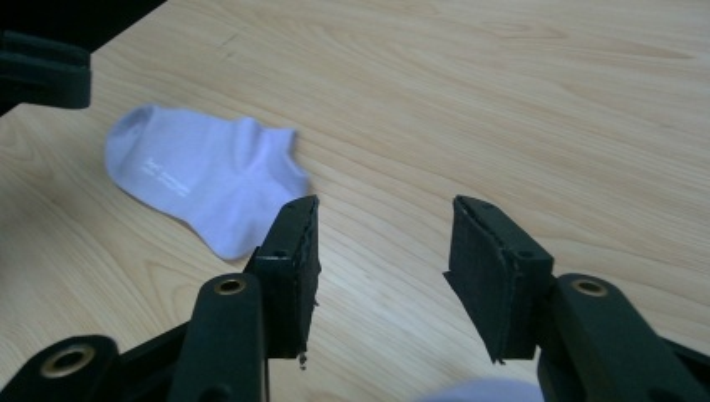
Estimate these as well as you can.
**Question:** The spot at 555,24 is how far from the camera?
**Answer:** 26.1 cm

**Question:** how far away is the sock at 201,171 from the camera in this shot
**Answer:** 24.3 cm

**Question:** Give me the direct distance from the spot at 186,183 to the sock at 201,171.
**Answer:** 1.2 cm

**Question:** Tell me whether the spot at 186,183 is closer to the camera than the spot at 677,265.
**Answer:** nope

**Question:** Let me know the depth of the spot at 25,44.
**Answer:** 20.3 cm

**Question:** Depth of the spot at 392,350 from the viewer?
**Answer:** 16.0 cm

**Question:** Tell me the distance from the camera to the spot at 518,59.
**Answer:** 24.8 cm

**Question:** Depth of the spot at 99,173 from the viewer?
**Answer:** 27.0 cm

